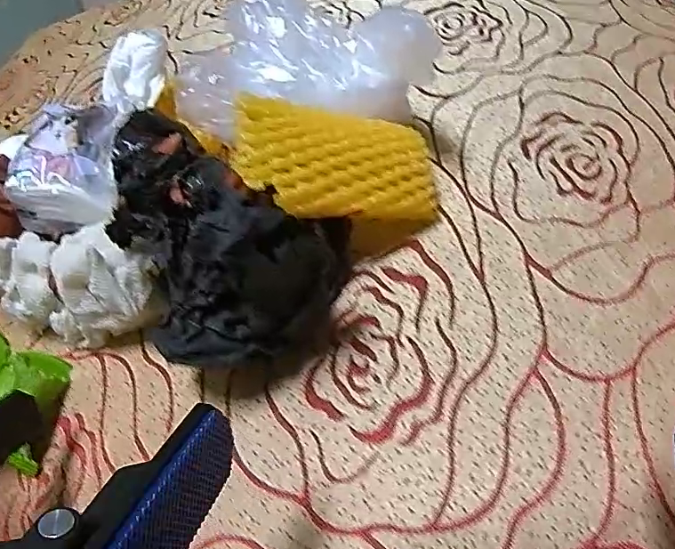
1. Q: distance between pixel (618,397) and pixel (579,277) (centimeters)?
Around 4.9cm.
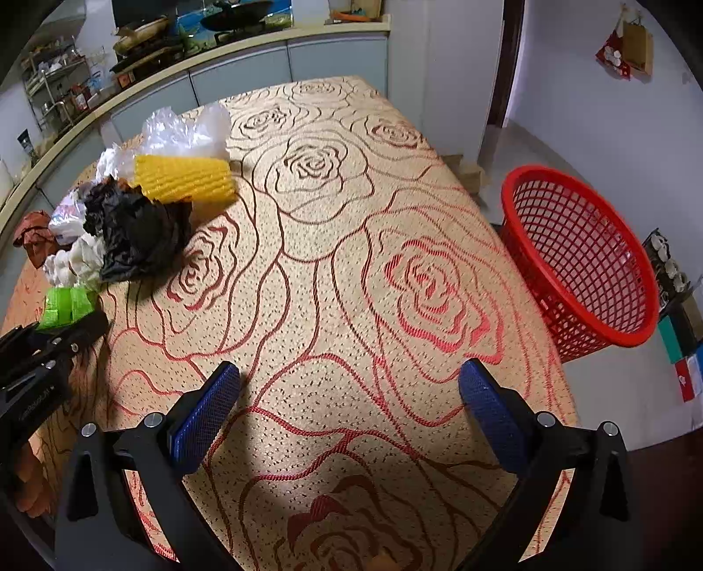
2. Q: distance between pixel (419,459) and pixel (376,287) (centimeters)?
Around 8.6cm.
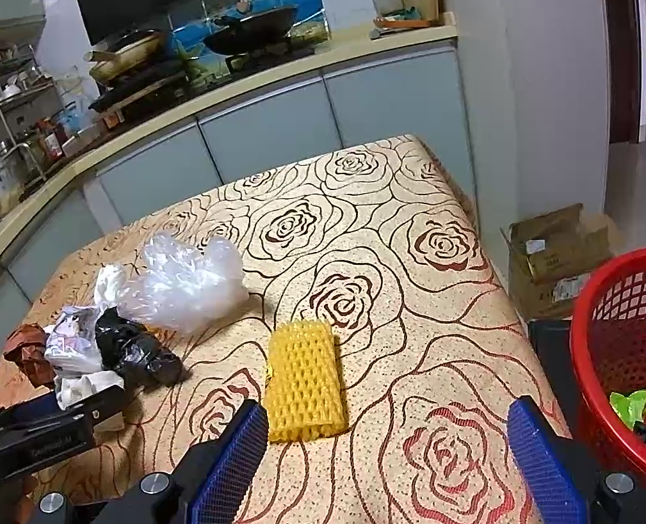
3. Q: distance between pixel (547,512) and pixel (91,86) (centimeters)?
Around 180.8cm.
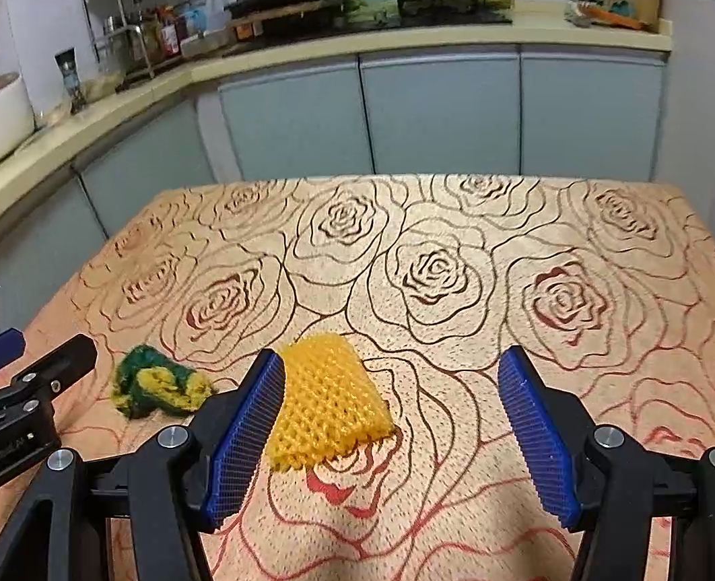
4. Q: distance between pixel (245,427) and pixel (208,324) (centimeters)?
Around 22.5cm.
